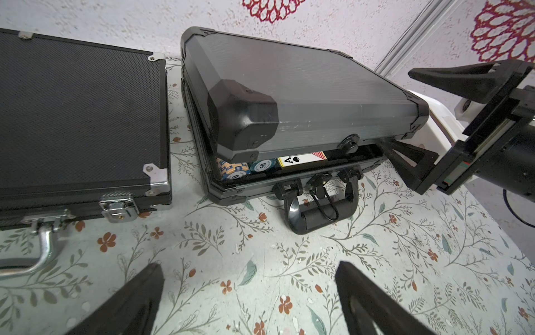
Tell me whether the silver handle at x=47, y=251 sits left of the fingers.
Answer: Yes.
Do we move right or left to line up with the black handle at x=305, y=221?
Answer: Right.
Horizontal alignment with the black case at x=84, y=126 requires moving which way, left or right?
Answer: Left.
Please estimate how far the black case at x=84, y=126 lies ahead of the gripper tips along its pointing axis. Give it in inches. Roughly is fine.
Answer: 4 inches.
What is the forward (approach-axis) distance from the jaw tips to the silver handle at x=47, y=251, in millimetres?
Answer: 47 millimetres.
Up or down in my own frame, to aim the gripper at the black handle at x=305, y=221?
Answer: Down.
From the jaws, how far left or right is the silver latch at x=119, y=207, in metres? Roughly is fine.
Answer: 0.12 metres to the left.
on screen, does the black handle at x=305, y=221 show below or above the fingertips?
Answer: Above.
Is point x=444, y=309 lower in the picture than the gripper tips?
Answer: Yes.
